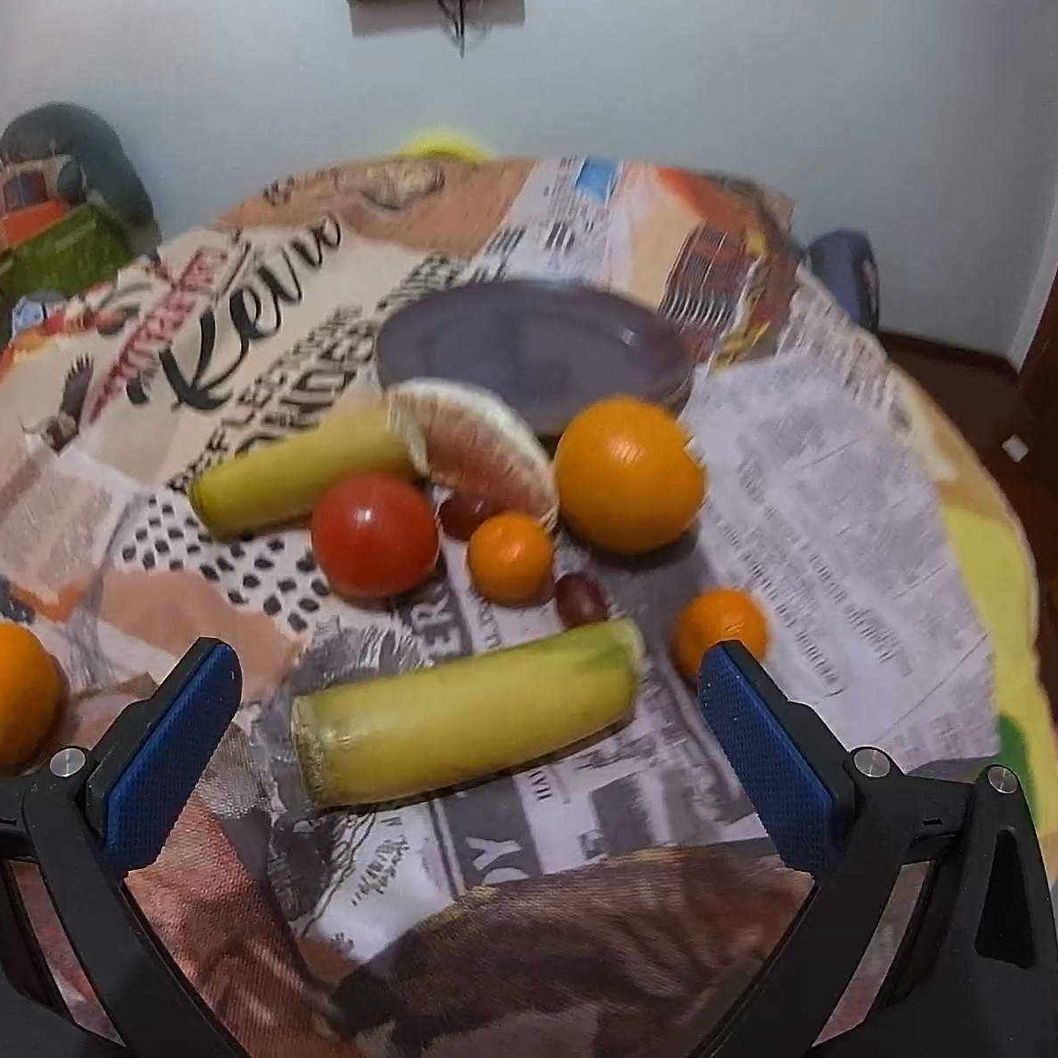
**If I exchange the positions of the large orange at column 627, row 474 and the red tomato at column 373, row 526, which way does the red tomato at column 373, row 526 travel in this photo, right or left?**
right

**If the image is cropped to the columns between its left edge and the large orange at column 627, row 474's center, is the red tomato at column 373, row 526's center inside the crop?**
yes

